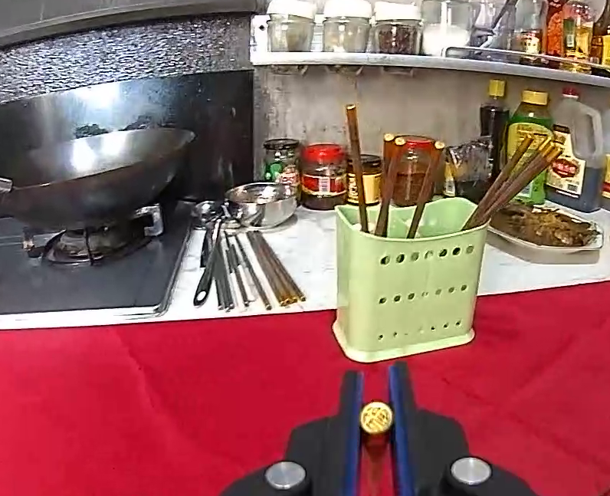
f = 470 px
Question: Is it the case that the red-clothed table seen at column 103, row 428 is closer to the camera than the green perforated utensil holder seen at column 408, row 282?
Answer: yep

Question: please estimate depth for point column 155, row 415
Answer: 38.1 centimeters

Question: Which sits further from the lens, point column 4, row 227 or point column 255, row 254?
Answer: point column 4, row 227

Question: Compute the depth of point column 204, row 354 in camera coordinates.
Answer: 46.6 centimeters

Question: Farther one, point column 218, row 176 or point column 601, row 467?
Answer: point column 218, row 176

